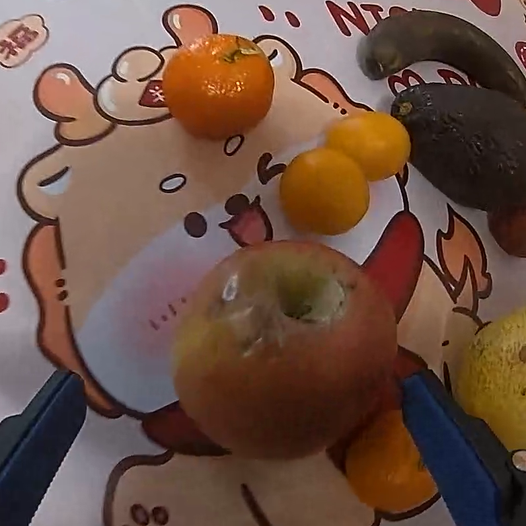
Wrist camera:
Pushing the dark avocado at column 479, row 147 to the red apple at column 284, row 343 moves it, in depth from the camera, closer
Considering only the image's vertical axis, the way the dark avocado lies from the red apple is up.
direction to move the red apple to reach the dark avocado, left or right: right
